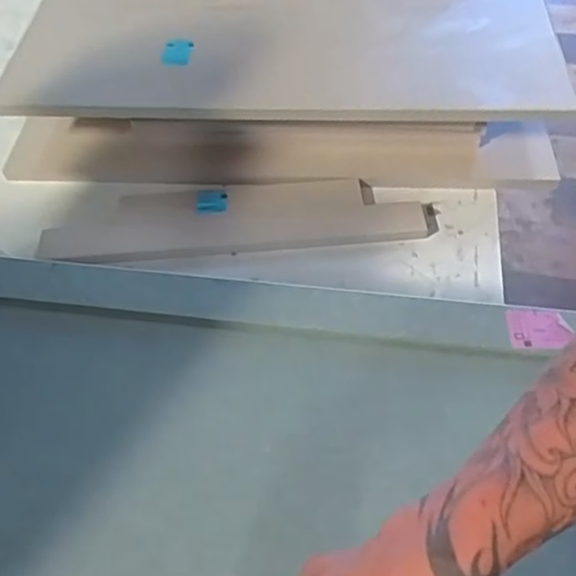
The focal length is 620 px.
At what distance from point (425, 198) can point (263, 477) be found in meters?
0.467

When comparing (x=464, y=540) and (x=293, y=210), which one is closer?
(x=464, y=540)

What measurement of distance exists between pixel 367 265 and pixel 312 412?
0.274 metres

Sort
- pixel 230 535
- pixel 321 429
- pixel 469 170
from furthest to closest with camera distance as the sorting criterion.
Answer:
pixel 469 170, pixel 321 429, pixel 230 535

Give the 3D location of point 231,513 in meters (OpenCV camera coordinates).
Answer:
(-0.045, 0.178, 0.486)

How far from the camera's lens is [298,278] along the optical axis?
75.2 centimetres

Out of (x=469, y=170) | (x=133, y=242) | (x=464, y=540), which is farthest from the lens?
(x=469, y=170)

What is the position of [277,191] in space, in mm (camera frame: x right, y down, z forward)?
(-15, -128, 816)

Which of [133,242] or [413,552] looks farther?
[133,242]

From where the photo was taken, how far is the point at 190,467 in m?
0.503

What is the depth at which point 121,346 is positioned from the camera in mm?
558

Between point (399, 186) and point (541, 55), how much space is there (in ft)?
0.970

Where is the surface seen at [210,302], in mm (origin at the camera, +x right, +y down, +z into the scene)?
(-74, 14, 588)

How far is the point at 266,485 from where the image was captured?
19.75 inches

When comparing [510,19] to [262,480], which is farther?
[510,19]

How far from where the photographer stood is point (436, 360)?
0.558 meters

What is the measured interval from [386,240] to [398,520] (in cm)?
50.5

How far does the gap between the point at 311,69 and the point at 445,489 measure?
65.2 centimetres

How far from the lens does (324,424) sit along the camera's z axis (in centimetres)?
52.8

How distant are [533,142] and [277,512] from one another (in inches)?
24.60

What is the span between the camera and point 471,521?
28.7 cm

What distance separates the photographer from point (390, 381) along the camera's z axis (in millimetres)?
547

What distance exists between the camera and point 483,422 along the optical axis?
520mm
